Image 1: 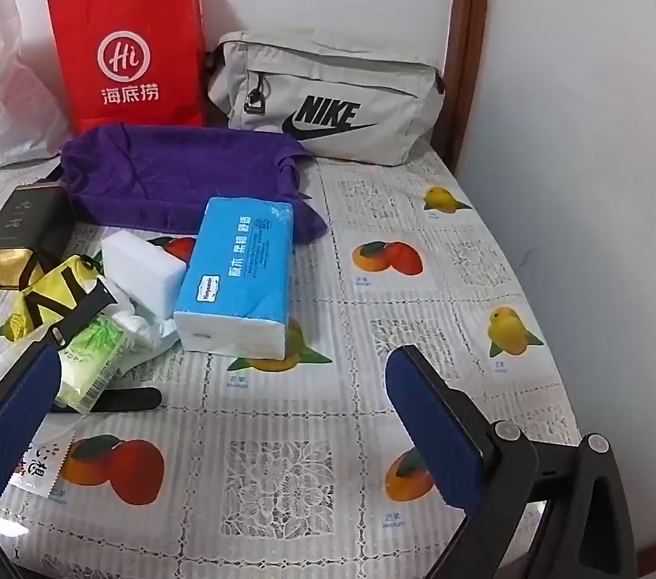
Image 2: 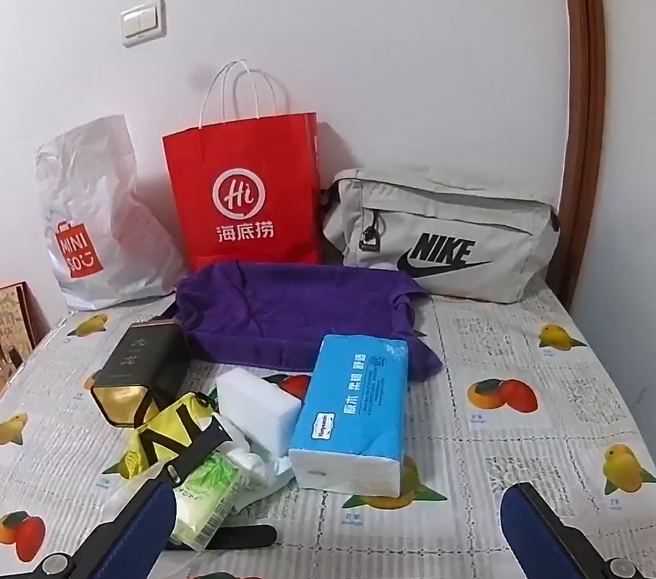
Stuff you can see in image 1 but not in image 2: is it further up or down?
Down.

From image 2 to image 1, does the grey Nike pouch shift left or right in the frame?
Left.

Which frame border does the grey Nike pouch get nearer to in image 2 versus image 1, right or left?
Right.

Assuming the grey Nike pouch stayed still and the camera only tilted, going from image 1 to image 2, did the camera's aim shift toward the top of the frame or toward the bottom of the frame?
Toward the top of the frame.

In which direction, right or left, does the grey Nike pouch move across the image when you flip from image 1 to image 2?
Right.

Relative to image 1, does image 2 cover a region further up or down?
Up.

